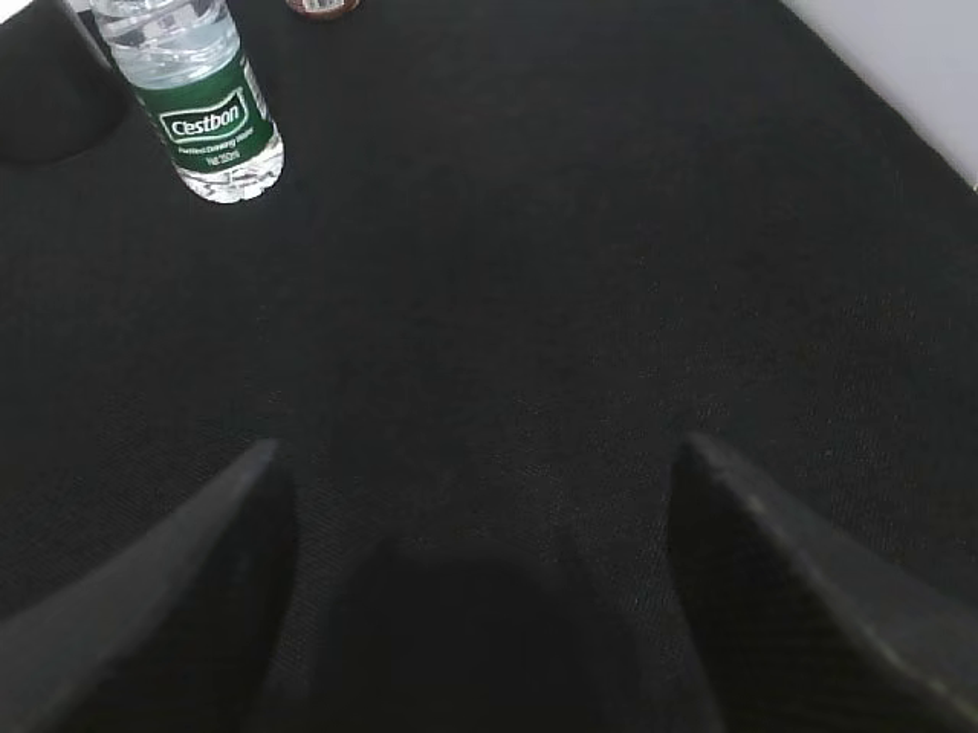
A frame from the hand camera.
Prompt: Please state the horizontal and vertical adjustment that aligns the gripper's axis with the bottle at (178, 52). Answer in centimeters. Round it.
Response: Left: 13 cm / up: 5 cm

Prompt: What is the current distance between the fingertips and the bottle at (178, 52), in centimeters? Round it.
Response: Around 30 cm

